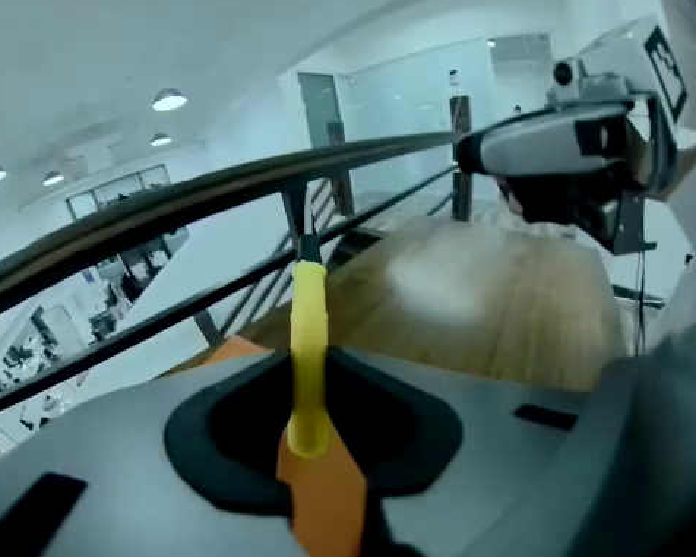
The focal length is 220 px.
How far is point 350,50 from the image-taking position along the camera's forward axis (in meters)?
2.778

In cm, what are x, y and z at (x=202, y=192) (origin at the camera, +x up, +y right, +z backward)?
(14.3, -24.4, -30.1)

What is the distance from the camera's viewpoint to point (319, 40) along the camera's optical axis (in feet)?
5.033

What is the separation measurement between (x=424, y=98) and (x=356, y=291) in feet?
13.216

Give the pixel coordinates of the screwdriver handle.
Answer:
(306, 345)

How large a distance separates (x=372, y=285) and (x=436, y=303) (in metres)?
0.135

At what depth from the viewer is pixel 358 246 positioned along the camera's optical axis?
2.194 metres

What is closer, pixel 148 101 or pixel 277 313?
pixel 277 313

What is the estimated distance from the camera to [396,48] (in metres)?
2.507

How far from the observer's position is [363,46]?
264.2cm

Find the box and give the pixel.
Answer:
(325, 521)

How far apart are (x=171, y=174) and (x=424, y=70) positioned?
5947 millimetres

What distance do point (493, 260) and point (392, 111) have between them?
4.035 meters

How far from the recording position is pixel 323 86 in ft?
9.490

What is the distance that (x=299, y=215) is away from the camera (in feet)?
1.569

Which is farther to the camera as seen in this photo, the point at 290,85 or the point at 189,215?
the point at 290,85

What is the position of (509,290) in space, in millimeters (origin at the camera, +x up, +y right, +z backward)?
(-31, 320, -403)

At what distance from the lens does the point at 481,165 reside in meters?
0.107

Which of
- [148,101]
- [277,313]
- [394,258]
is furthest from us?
[148,101]
